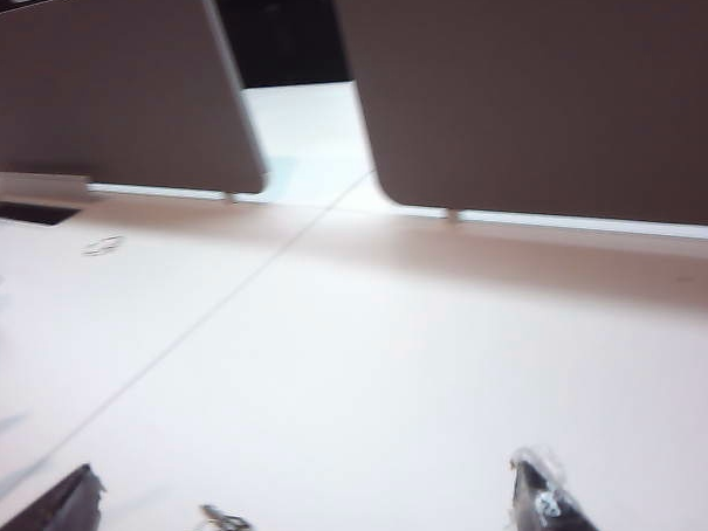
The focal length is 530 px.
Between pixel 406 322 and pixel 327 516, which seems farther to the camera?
pixel 406 322

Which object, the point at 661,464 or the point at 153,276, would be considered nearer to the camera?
the point at 661,464

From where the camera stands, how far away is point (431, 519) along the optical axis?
0.351 m

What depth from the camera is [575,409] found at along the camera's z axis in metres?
0.402

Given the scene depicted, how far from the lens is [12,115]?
103.3 centimetres

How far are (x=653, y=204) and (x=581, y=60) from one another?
6.45 inches

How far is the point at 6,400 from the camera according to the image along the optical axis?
55.8 centimetres

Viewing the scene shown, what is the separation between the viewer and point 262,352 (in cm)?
53.8

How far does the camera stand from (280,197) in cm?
87.9

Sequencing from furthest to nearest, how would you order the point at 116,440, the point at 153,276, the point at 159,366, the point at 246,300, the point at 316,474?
the point at 153,276 → the point at 246,300 → the point at 159,366 → the point at 116,440 → the point at 316,474

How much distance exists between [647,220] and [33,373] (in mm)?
679

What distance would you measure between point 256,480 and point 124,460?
0.419 feet

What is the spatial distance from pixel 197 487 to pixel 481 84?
465mm

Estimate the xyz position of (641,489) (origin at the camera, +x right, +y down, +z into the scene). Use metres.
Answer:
(0.184, 0.143, 0.339)

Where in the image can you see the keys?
(225,526)

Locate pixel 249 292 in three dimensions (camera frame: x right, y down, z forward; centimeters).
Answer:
(-12.5, 3.3, 64.0)

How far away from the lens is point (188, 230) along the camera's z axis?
835 mm

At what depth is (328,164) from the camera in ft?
3.162
